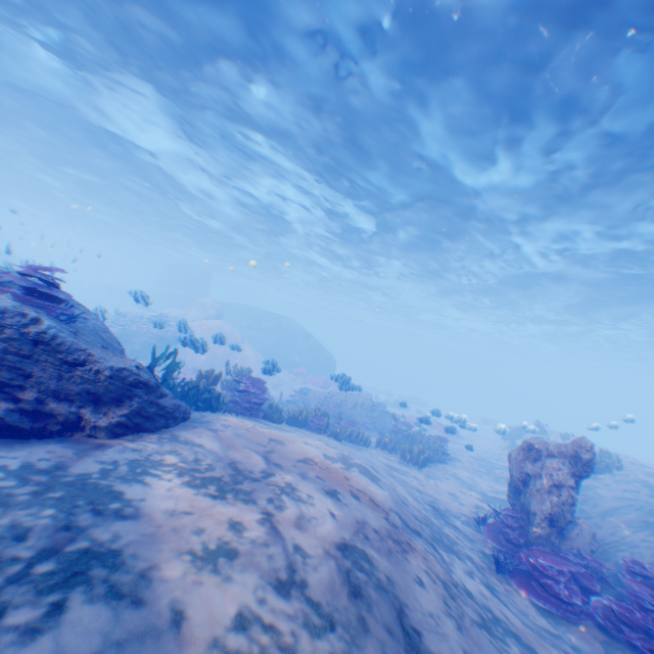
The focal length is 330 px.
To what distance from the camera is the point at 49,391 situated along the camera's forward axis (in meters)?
4.46

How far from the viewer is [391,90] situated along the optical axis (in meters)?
11.2

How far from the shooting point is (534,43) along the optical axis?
8617 millimetres

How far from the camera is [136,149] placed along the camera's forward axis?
65.3 ft

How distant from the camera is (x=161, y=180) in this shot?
23.6m

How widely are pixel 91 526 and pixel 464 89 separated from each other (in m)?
13.6

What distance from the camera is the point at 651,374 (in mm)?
51375

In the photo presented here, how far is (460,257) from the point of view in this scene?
2394cm

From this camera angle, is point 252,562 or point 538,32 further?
point 538,32

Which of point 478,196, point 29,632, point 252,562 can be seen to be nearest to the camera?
point 29,632

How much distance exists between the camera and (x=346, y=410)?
1900 cm

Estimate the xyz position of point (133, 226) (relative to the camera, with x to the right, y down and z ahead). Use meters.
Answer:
(-23.26, -12.09, 39.28)

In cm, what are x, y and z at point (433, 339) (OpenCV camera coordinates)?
(2476, 296, 7581)

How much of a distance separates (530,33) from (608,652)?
13.0 meters

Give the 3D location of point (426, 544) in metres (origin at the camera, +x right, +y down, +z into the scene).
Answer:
(1.57, 3.42, 5.16)

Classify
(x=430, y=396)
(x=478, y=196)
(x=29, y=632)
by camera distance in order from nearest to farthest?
(x=29, y=632)
(x=478, y=196)
(x=430, y=396)

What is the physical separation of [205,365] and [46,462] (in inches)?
744

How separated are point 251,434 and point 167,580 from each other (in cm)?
384

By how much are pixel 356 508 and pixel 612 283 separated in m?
26.2

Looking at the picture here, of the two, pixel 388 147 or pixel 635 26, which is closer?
pixel 635 26

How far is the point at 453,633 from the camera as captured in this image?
11.5ft

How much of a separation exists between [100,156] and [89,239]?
43.0 metres

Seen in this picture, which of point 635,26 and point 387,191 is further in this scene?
point 387,191
